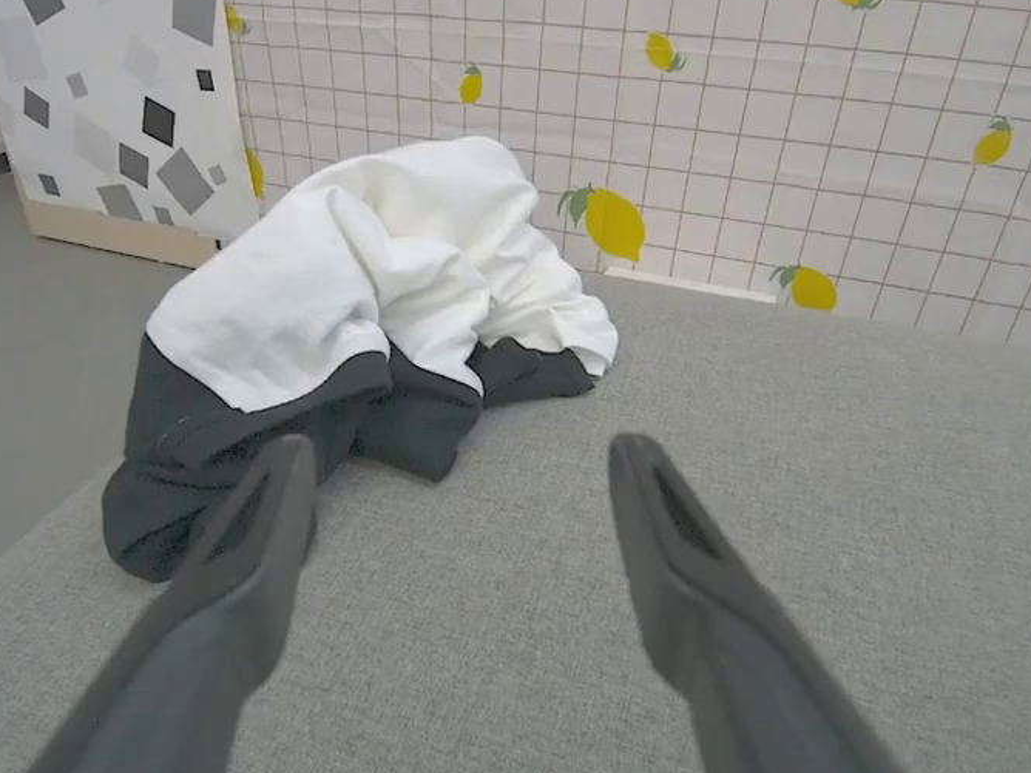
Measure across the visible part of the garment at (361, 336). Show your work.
Real size ≈ 23.3 cm
Opposite edges: (106, 485), (540, 232)
Size in pixels = √((540 − 106)² + (485 − 232)²) = 502 px
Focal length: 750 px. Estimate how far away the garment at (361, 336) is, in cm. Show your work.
Depth = focal length × real size ÷ size in pixels = 750 × 23.3 ÷ 502 = 34.8 cm
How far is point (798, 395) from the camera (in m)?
0.38
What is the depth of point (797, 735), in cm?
6.3
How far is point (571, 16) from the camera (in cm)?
88.2
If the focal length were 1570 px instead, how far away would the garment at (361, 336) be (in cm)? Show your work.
Depth = focal length × real size ÷ size in pixels = 1570 × 23.3 ÷ 502 = 72.9 cm
